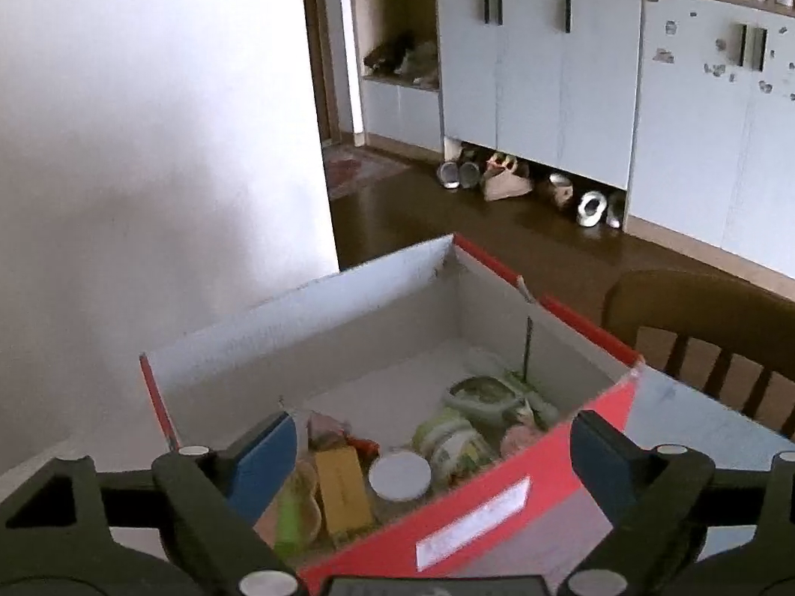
> In OpenGL-style texture coordinates with v = 0 at the bottom of the image, which has the smaller v, the red shoebox or the white round lid?
A. the white round lid
B. the red shoebox
A.
> If this photo were flipped upside down, would the red shoebox appear above the white round lid?
A. no
B. yes
A.
